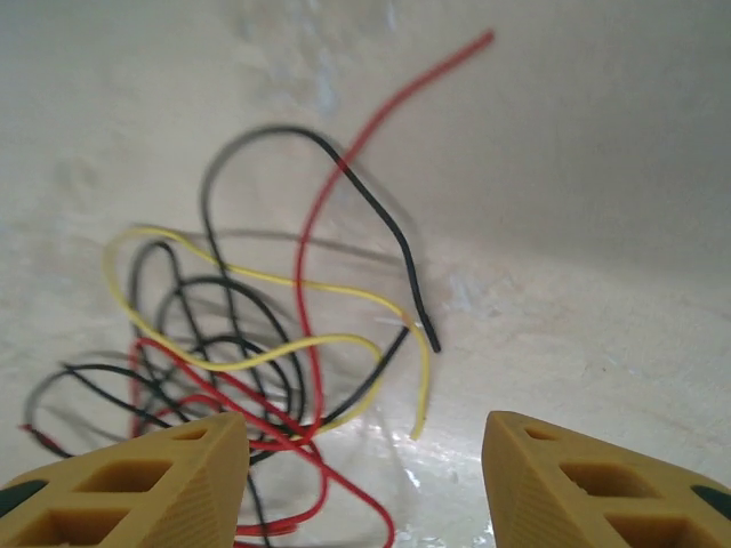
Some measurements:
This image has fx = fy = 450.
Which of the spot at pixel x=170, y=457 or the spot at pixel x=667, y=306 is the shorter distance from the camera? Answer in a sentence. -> Checking the spot at pixel x=170, y=457 against the spot at pixel x=667, y=306, the one with less depth is the spot at pixel x=170, y=457.
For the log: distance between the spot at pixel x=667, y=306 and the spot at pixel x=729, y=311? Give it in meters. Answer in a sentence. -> As the crow flies, the spot at pixel x=667, y=306 to the spot at pixel x=729, y=311 is 0.019 meters.
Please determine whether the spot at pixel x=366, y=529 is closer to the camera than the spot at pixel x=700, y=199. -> no
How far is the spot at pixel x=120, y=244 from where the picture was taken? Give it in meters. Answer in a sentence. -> From the lens, the spot at pixel x=120, y=244 is about 0.240 meters away.
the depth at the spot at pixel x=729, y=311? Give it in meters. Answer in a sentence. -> The estimated depth of the spot at pixel x=729, y=311 from the camera is 0.161 meters.
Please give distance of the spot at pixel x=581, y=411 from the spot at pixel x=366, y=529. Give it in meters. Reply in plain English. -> Straight-line distance, the spot at pixel x=581, y=411 to the spot at pixel x=366, y=529: 0.112 meters.
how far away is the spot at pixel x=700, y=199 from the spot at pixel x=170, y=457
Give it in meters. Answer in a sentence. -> A straight line from the spot at pixel x=170, y=457 to the spot at pixel x=700, y=199 would be 0.187 meters long.
